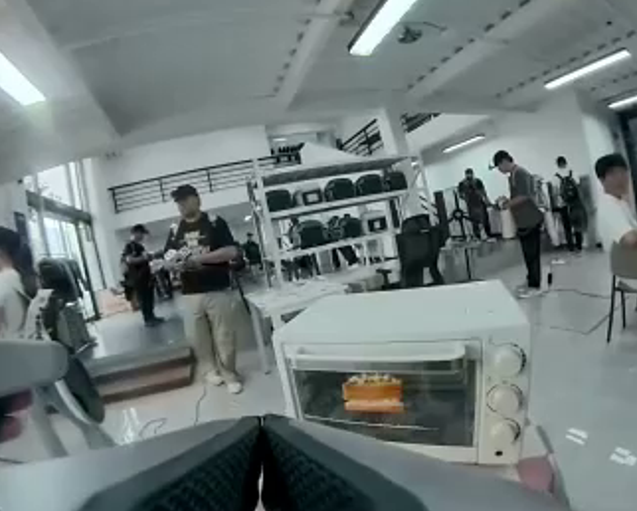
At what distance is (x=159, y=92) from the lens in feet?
8.20

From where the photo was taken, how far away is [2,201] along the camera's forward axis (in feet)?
8.70

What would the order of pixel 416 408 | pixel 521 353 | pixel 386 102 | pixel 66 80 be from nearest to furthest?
pixel 521 353 < pixel 416 408 < pixel 66 80 < pixel 386 102

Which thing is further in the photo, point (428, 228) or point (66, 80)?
point (428, 228)

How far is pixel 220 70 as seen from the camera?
2.52m

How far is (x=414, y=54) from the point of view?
304.7 centimetres

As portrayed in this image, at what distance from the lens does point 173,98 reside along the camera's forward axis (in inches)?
105.94

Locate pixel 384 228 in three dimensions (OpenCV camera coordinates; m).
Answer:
(0.768, -0.307, 3.460)

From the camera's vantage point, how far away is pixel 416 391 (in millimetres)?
471

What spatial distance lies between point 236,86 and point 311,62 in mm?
895

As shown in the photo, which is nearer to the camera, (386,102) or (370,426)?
(370,426)

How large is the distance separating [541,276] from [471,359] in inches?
153.14

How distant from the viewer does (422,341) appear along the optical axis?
17.19 inches

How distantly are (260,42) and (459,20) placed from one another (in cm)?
196.7

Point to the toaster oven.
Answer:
[408,371]

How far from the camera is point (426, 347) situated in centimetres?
43.0

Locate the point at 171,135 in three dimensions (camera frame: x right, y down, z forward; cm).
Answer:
(-163.6, -139.4, 299.5)

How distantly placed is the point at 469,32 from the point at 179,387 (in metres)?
4.62
